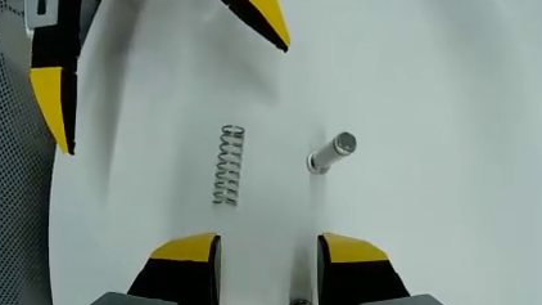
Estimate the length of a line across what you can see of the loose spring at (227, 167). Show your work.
Physical size: about 5.4 cm
Edges: (224, 204), (232, 125)
Size in pixels = sqrt((232 - 224)^2 + (204 - 125)^2) = 79 px
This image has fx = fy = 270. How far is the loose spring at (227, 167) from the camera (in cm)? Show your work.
Distance from the camera = focal length * physical size / size in pixels = 270 * 5.4 / 79 = 18.5 cm
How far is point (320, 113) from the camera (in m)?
0.19
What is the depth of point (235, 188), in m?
0.17
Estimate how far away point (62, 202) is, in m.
0.16
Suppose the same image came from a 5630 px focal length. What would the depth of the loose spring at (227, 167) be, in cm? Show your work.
Distance from the camera = focal length * physical size / size in pixels = 5630 * 5.4 / 79 = 384.8 cm
